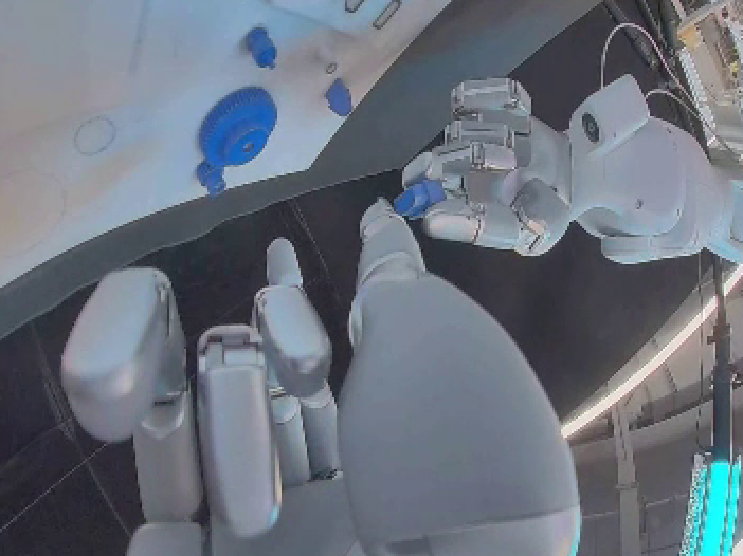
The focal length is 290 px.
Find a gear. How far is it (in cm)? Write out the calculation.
Pixel: (238, 127)
Opposite edges: (205, 161), (270, 96)
Size in pixels = sqrt((270 - 205)^2 + (161 - 96)^2) = 92 px
Physical size: about 5.8 cm
Depth = focal length * physical size / size in pixels = 290 * 5.8 / 92 = 18.3 cm
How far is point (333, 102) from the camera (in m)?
0.224
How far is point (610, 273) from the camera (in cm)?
79.9
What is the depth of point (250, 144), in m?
0.191
